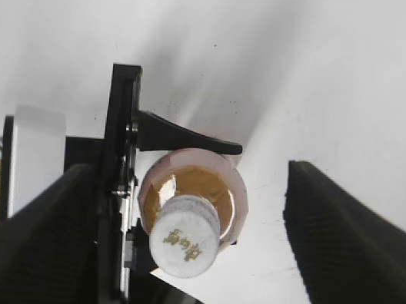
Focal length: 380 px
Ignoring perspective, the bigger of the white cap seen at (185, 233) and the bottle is the bottle.
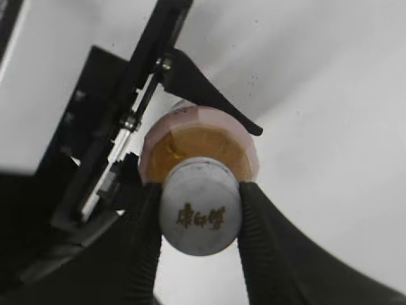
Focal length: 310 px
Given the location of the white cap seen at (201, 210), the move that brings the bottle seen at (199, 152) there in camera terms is 1 millimeter right, 17 millimeters down and 38 millimeters back.
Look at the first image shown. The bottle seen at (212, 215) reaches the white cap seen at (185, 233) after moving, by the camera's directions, 11 millimeters left, 5 millimeters down and 7 millimeters back.
